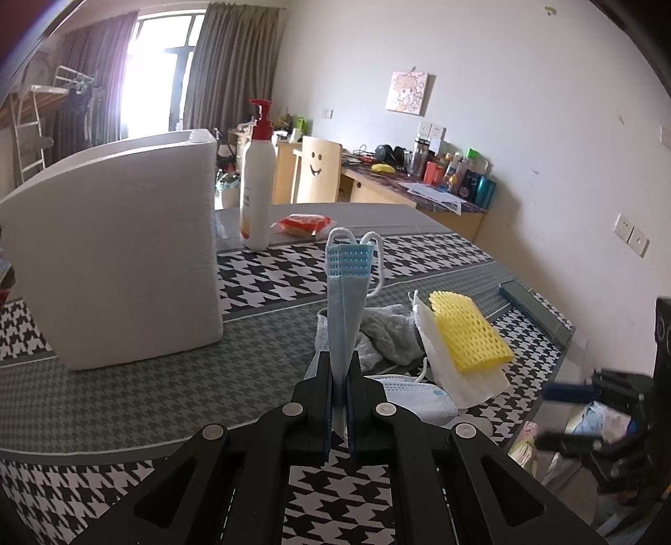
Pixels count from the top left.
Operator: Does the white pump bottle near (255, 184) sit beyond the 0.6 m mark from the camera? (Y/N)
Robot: N
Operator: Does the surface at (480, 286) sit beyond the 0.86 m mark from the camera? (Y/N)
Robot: N
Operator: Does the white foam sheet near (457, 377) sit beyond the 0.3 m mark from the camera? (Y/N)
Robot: N
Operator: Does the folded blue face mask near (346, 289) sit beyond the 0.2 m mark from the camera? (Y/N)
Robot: N
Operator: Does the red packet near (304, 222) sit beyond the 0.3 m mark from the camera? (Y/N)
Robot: Y
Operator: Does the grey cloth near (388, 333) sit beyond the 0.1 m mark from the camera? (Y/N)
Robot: Y
